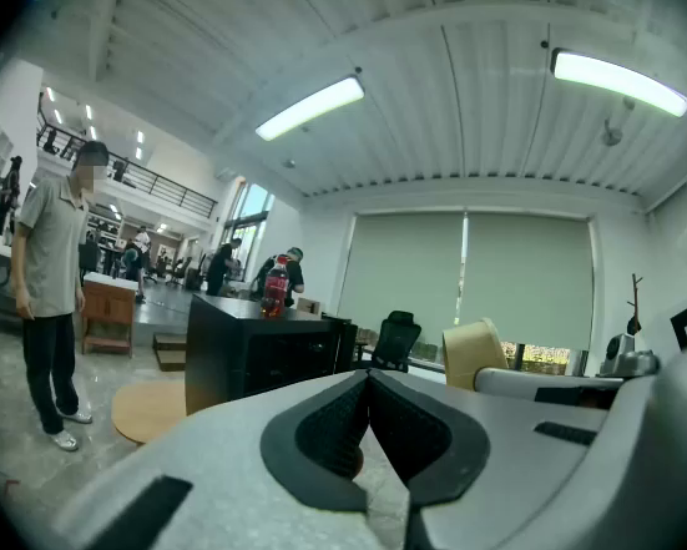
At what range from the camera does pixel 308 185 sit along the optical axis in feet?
10.41

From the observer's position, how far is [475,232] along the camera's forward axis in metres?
2.11

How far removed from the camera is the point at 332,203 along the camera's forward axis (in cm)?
320.4

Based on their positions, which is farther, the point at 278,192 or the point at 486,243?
the point at 278,192

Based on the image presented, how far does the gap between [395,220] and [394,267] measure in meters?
0.75

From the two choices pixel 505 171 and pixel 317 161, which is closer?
pixel 505 171

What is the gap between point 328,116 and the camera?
1.66 metres

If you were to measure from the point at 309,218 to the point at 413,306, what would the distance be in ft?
7.90

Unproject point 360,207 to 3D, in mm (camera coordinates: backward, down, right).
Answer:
(-2915, -1084, 271)

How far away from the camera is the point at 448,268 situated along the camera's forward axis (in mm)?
2226

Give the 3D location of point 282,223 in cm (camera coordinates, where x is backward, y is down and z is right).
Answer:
(-387.7, -108.6, -130.6)

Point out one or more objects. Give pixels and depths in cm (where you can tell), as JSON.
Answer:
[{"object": "red bottle", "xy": [277, 291], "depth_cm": 49.8}, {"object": "fridge", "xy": [256, 349]}]

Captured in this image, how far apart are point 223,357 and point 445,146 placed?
8.169 feet

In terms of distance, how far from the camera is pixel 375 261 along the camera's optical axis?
278.5 cm

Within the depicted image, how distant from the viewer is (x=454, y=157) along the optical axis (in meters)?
1.79

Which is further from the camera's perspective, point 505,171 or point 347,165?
point 347,165

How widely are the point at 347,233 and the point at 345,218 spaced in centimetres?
25.7

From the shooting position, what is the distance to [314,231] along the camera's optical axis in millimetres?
3331
